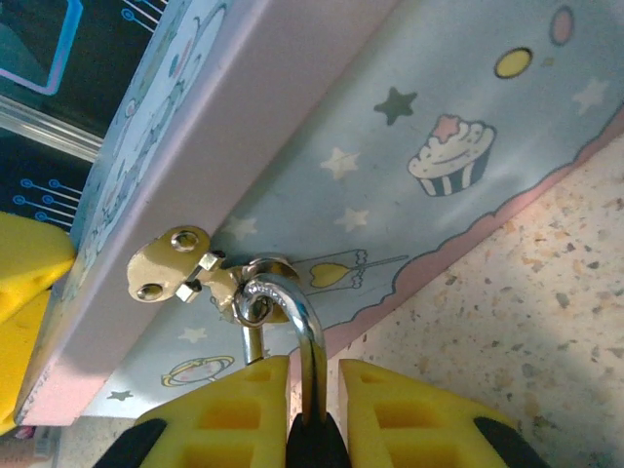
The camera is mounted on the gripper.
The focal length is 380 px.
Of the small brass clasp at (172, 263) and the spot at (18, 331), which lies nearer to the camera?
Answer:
When the small brass clasp at (172, 263) and the spot at (18, 331) are compared by distance to the camera, the closer is the small brass clasp at (172, 263).
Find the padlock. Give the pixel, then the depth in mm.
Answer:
(312, 436), 80 millimeters
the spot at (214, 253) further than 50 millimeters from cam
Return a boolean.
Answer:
True
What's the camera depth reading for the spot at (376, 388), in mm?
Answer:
Measured from the camera, the spot at (376, 388) is 74 millimeters away.
